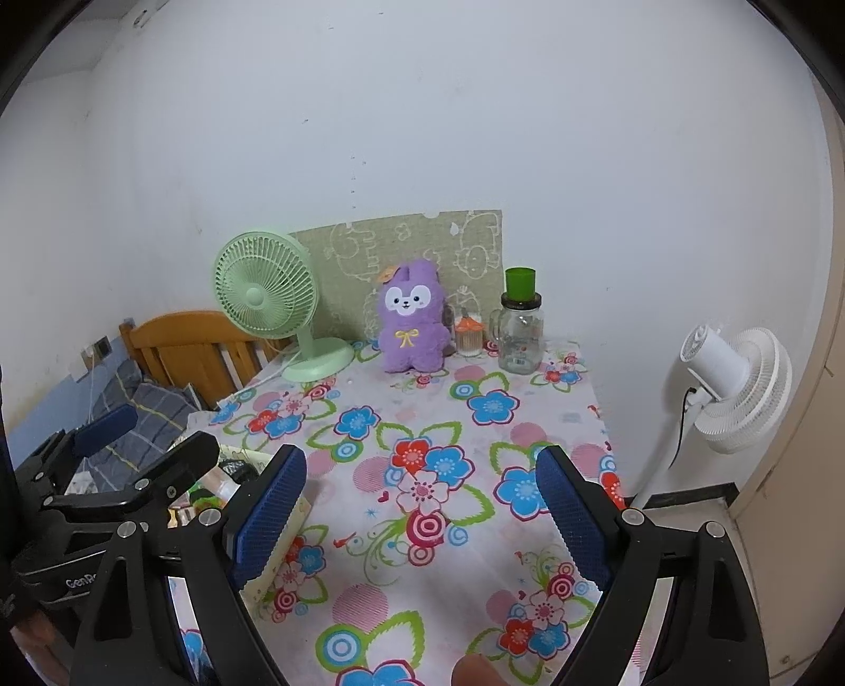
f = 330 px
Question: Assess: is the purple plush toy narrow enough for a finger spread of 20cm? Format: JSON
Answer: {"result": true}

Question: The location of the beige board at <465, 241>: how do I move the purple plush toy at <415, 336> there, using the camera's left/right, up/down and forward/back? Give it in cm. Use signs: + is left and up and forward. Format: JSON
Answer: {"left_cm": -9.9, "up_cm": 19.4, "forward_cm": 1.7}

